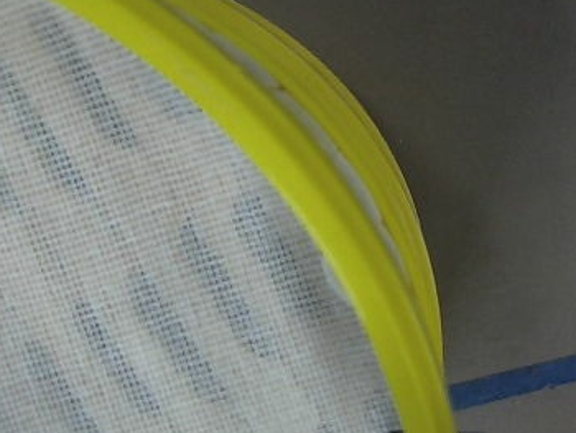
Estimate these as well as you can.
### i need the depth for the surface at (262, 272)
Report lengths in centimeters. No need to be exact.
16

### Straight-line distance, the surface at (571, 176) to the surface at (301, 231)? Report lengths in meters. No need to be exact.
0.13

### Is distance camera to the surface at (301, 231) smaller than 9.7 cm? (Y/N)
N.

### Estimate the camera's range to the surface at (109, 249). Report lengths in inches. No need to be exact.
7

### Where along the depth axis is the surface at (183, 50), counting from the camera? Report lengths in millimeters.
121

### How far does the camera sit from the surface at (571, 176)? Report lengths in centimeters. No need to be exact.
24

